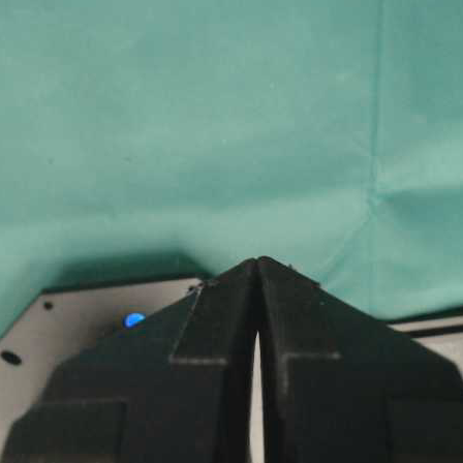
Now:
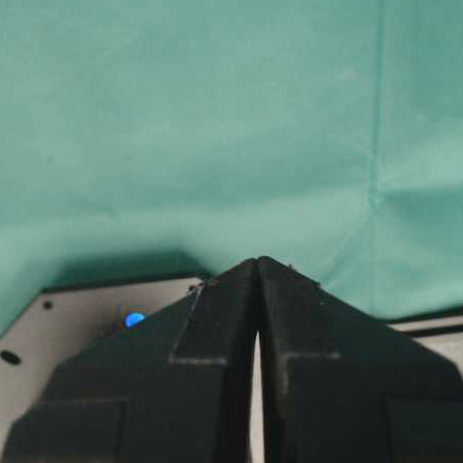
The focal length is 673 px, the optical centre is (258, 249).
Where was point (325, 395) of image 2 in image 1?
on the gripper
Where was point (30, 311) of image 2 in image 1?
[31, 312]
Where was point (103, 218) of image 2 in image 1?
[103, 219]
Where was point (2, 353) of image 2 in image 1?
[3, 354]
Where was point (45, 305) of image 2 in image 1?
[46, 305]
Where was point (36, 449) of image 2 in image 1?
on the gripper
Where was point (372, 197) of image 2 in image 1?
[371, 198]
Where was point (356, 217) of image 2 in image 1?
[355, 218]
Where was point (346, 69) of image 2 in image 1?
[345, 70]
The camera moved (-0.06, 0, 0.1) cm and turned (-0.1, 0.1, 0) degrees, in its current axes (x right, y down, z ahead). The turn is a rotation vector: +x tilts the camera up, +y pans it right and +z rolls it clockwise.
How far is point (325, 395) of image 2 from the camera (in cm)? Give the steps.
Same point in image 1: it moves with the camera, so can't triangulate
Depth ≈ 8.1 cm
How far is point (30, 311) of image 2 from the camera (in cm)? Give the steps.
Same point in image 1: (31, 312)
Lens distortion: small
Without the rotation = (31, 312) rotated by (0.1, -0.1, 0) degrees = (30, 311)
Shift in x = 30 - 30 = 0 px, too small to triangulate
Depth ≈ 38.6 cm
